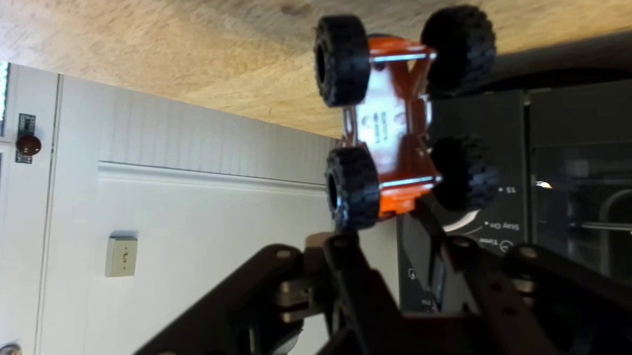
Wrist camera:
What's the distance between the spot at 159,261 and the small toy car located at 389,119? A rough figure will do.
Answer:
127 centimeters
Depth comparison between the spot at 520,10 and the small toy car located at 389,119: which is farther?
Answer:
The spot at 520,10
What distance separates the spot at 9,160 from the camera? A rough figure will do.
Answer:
99 centimeters
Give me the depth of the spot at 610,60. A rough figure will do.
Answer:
20 centimeters
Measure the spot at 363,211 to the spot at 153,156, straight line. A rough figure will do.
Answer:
124 centimeters
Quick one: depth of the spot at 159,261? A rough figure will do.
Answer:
125 centimeters
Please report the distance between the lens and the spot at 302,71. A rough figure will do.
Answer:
24 centimeters
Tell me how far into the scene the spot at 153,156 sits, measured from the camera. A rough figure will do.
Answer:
124 centimeters
